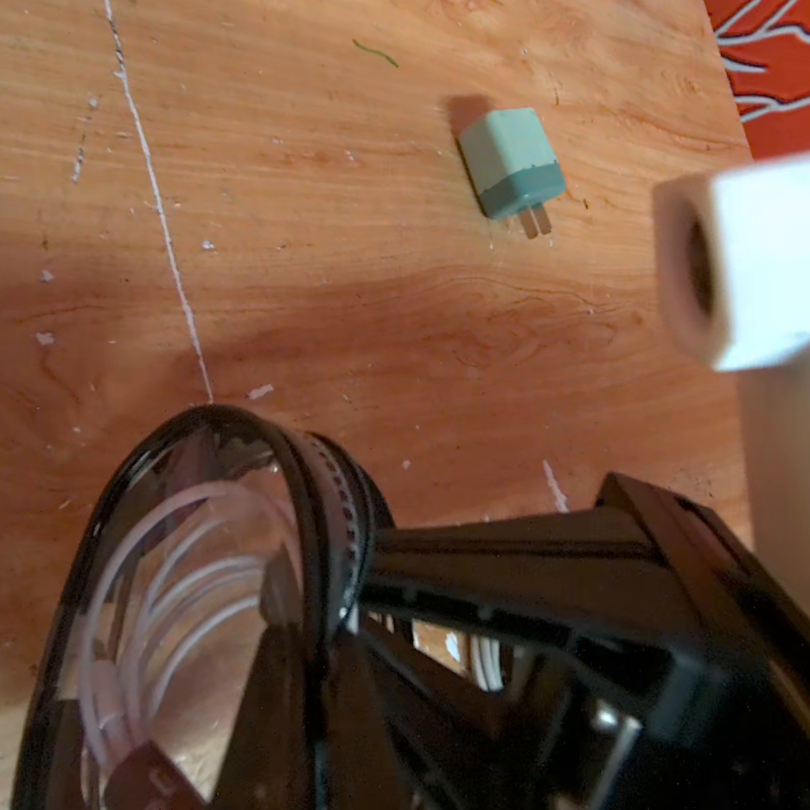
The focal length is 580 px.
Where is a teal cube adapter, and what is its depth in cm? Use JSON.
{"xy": [512, 162], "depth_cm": 27.8}
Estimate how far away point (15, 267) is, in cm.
17.2
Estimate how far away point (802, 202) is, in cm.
8.8
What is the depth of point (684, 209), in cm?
10.4
